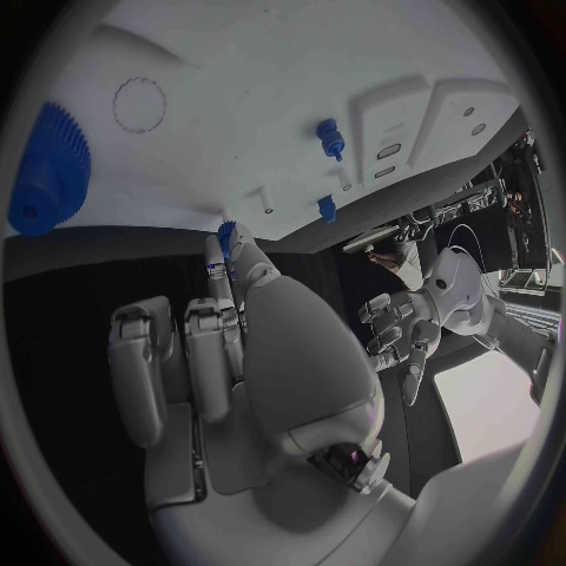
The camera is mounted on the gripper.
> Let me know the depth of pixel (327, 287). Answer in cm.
The estimated depth of pixel (327, 287) from the camera is 195.6 cm.
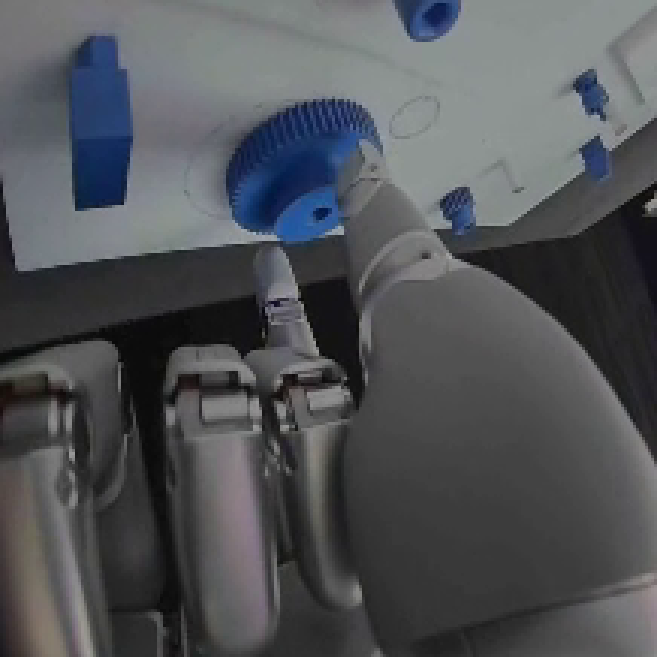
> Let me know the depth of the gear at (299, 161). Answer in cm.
The estimated depth of the gear at (299, 161) from the camera is 12.6 cm.
